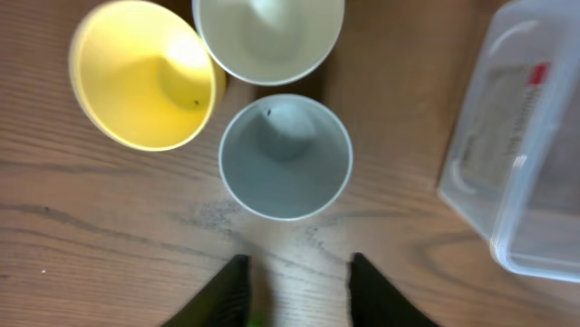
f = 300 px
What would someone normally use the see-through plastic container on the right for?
Storing or holding things
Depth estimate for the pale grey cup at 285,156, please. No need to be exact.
I'd say 0.26 m.
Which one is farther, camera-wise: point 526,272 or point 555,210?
That's point 555,210.
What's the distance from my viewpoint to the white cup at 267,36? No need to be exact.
Depth: 0.23 m.
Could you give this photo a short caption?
Cups and a plastic container on wood
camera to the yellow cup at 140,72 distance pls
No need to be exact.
Approximately 0.21 m.
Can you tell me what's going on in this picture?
A camera looks down on a wooden surface with a yellow cup, two pale cups and a translucent plastic container, with dark gripper fingers at the bottom edge.
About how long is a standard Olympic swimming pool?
An Olympic swimming pool is 50 metres long.
